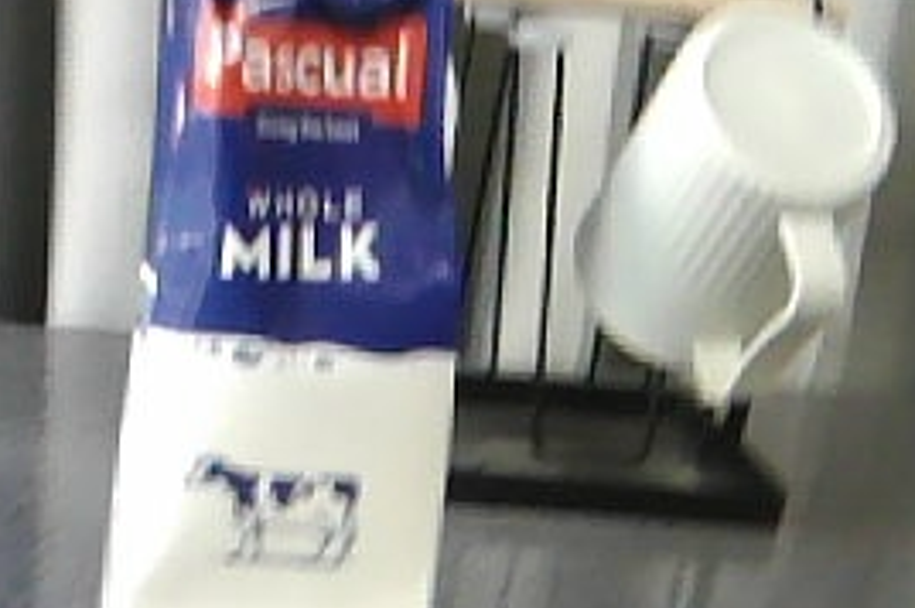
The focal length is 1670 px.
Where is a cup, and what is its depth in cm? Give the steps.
Pixel: (708, 254)
Endpoints: (653, 363), (840, 38)
Size in the image = √((840 - 653)² + (363 - 38)²) = 375 px
Physical size ≈ 12.4 cm
Distance from the camera = focal length × physical size / size in the image = 1670 × 12.4 / 375 = 55.2 cm
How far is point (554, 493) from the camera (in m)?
0.60
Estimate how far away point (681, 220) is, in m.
0.55
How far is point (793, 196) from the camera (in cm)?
52.3
